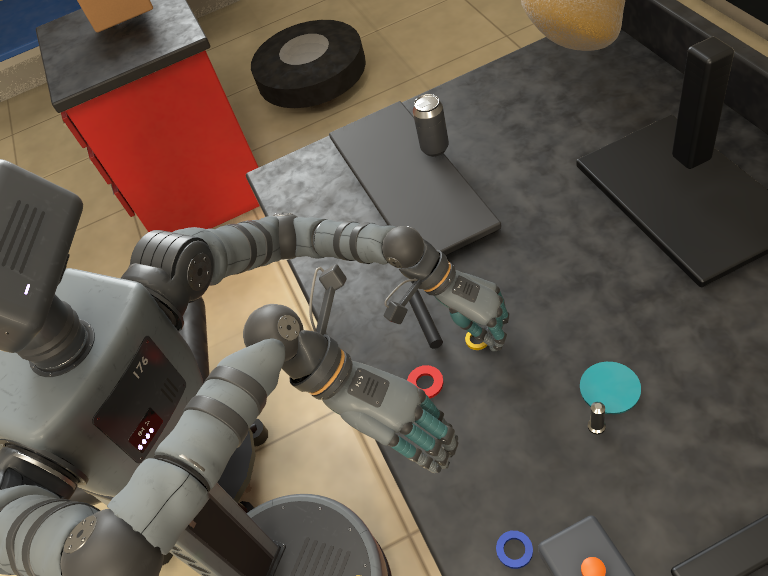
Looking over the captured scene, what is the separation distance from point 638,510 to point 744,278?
0.445 meters

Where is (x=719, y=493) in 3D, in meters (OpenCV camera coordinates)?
(0.459, 0.281, 0.970)

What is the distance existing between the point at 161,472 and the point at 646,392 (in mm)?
756

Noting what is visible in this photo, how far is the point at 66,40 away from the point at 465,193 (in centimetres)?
173.8

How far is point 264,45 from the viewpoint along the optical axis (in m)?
3.197

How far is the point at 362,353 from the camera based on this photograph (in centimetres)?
122.8

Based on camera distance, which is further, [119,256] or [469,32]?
[469,32]

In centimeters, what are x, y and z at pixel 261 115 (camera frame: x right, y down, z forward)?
(-54.8, -77.2, 317.6)

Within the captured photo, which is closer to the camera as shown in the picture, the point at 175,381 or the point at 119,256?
the point at 175,381

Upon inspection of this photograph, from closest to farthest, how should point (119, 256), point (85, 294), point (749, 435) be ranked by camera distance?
point (85, 294) → point (749, 435) → point (119, 256)

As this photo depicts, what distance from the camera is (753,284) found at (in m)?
1.157

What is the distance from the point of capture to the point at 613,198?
51.28 inches

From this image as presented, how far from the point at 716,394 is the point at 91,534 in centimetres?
87.7

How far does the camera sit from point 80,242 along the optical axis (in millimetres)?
2895

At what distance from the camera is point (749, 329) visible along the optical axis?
1.110 meters

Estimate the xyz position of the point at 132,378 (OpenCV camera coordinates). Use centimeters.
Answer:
(-30.5, 11.0, 86.2)

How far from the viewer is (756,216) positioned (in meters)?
1.207

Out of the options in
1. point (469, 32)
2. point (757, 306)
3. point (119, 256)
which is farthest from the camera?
point (469, 32)

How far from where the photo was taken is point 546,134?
4.818 ft

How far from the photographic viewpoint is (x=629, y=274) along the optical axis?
3.993 feet

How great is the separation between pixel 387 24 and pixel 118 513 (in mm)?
3191

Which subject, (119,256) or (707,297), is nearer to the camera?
(707,297)

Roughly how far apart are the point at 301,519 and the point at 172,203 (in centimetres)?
137.3
